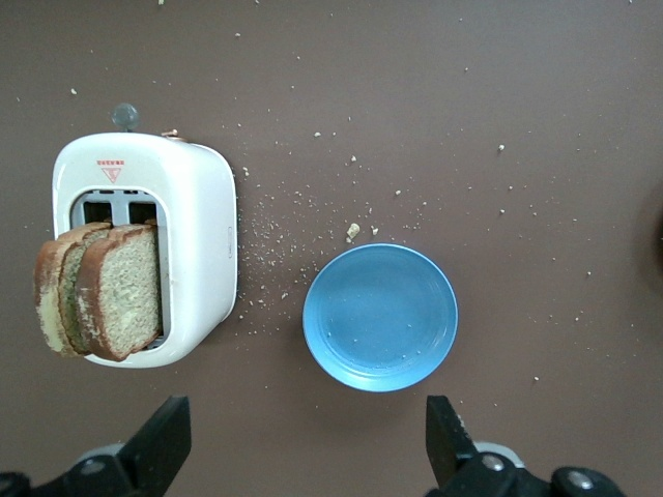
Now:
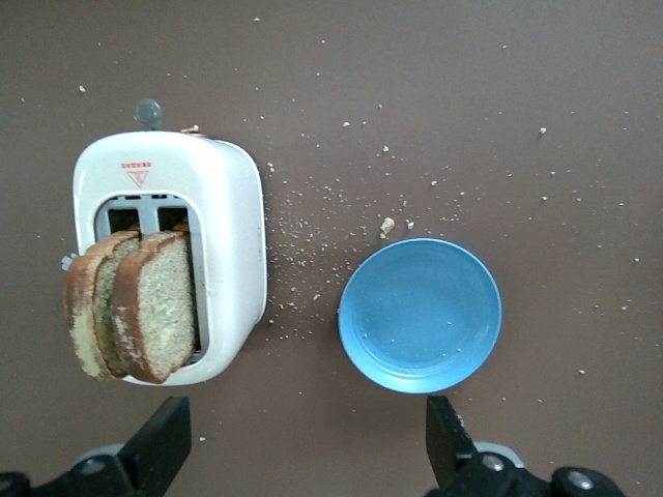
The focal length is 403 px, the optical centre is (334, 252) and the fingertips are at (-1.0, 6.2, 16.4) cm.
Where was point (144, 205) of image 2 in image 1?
[117, 199]
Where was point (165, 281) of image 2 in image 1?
[129, 268]
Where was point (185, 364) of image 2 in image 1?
[147, 348]
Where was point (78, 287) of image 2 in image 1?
[46, 268]
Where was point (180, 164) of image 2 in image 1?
[151, 163]
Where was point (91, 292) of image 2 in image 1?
[58, 273]
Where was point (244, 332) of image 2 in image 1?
[210, 323]
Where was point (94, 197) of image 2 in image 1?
[71, 190]
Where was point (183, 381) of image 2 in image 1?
[145, 364]
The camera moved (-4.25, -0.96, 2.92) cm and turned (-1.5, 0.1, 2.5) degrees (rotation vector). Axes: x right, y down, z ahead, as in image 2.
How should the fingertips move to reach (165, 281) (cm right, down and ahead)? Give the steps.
In image 1: (129, 268)
Lens distortion: small
Corrected for the turn = (129, 268) rotated by (1.5, -0.1, -2.5) degrees = (129, 266)
Disparity in x = 129 - 165 = -36 px
Pixels from centre = 129 - 334 = -205 px
Depth = (focal length × move right - pixels from centre × move ahead) / disparity = (403 × (-4.25) - (-205) × 2.92) / (-36) = (-1712.75 - (-598.6)) / (-36) = -1114.15 / (-36) = 30.9 cm
Right of the camera = (x - centre x) × depth / focal length = (165 - 334) × 30.9 / 403 = -13.0 cm
Down from the camera = (y - centre y) × depth / focal length = (281 - 252) × 30.9 / 403 = 2.2 cm
Offset = (right, down, depth) - fingertips = (-13.0, 2.2, 30.9) - (-1.0, 6.2, 16.4) = (-12.0, -4.0, 14.5) cm
Between the fingers? no
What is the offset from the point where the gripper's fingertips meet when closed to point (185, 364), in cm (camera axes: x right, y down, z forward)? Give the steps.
In image 1: (147, 348)
Lens distortion: small
Corrected for the turn = (147, 348) rotated by (1.5, -0.1, -2.5) degrees = (151, 345)
Disparity in x = 151 - 185 = -34 px
Pixels from centre = 151 - 334 = -183 px
Depth = (focal length × move right - pixels from centre × move ahead) / disparity = (403 × (-4.25) - (-183) × 2.92) / (-34) = (-1712.75 - (-534.36)) / (-34) = -1178.39 / (-34) = 34.7 cm
Right of the camera = (x - centre x) × depth / focal length = (185 - 334) × 34.7 / 403 = -12.8 cm
Down from the camera = (y - centre y) × depth / focal length = (364 - 252) × 34.7 / 403 = 9.6 cm
Offset = (right, down, depth) - fingertips = (-12.8, 9.6, 34.7) - (-1.0, 6.2, 16.4) = (-11.8, 3.4, 18.3) cm
Between the fingers? no
